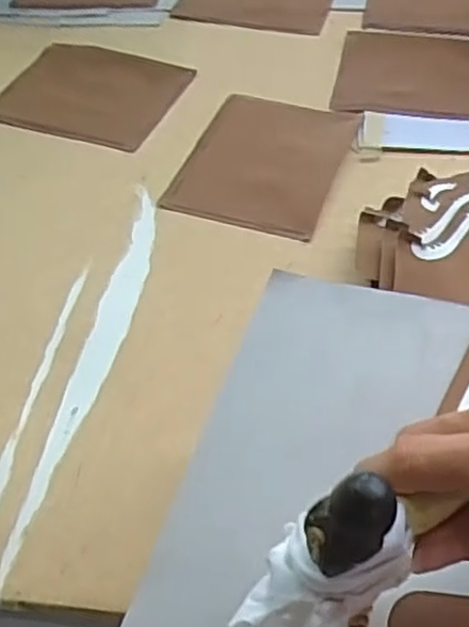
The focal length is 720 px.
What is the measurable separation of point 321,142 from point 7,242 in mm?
305

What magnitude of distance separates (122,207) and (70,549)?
0.325 m

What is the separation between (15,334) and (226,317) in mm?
162

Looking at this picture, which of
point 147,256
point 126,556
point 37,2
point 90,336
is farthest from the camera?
point 37,2

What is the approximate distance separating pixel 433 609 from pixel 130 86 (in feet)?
2.046

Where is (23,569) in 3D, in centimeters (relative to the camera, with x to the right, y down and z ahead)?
(-12.6, 15.4, 44.5)

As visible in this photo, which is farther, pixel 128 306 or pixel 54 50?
pixel 54 50

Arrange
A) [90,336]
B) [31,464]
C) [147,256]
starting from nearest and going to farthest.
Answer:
[31,464], [90,336], [147,256]

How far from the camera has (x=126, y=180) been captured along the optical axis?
0.686 m

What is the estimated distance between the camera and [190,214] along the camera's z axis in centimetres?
64.4

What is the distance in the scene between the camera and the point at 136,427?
0.509m

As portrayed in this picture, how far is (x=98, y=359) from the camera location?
1.784 ft

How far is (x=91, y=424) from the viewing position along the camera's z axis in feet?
1.674

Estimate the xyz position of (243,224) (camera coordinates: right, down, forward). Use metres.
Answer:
(0.008, -0.079, 0.637)

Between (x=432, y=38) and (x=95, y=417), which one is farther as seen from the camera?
(x=432, y=38)

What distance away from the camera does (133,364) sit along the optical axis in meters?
0.544

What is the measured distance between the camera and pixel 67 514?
46.3 centimetres

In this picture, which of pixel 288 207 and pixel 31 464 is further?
pixel 288 207

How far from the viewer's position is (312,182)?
2.164 feet

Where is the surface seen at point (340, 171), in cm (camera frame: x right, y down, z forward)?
(9.9, -13.3, 66.9)

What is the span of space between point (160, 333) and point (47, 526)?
168mm

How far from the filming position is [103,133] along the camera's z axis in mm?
735

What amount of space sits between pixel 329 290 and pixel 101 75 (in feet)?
1.611
